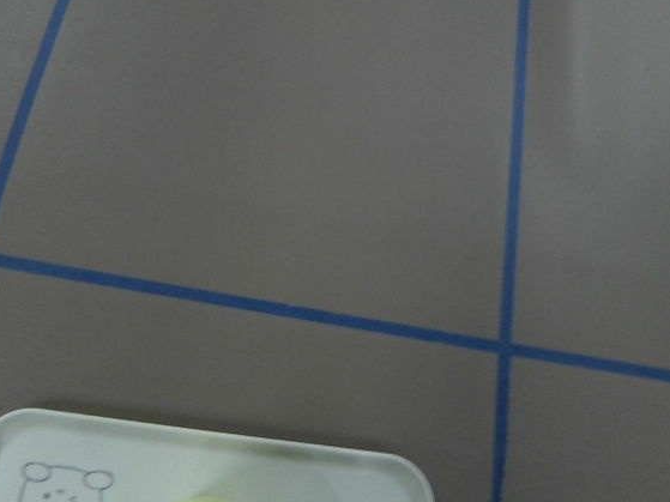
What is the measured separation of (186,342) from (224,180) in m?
0.129

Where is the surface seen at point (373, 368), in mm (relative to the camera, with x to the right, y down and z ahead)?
(28, 87, 413)

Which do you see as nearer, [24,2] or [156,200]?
[156,200]

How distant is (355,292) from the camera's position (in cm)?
42.8

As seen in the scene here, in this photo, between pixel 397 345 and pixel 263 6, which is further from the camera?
pixel 263 6

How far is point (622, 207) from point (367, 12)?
0.914 ft

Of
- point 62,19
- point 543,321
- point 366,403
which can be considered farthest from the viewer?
point 62,19

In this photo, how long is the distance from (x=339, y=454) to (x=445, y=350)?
110 millimetres

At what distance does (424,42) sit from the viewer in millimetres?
496

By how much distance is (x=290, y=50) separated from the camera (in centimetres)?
47.9

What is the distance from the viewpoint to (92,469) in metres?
0.372

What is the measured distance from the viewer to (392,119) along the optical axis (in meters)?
0.471

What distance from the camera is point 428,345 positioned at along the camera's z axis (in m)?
0.422

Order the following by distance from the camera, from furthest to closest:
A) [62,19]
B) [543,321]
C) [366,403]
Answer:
[62,19], [543,321], [366,403]

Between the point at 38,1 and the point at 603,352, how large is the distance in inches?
21.36

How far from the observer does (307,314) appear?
41.9 centimetres

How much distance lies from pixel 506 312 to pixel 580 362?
6.8 cm

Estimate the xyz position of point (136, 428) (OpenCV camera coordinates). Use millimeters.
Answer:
(-135, 121, 377)

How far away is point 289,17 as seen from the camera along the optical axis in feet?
1.602

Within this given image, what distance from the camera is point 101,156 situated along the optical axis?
0.436 meters

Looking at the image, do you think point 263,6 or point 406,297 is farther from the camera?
point 263,6

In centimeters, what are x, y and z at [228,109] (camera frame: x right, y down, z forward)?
(-8.7, -11.6, 45.8)

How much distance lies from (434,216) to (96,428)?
294mm
